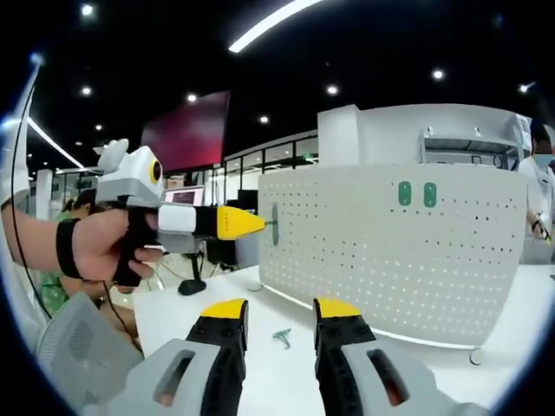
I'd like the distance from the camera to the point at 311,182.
0.43 m
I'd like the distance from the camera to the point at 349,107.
2.40 m
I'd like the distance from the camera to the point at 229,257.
2.62 m
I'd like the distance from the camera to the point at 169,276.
2.09 m
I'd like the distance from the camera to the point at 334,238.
0.40 m
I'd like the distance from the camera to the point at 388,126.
2.21 m
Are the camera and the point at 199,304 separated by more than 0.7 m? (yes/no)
No
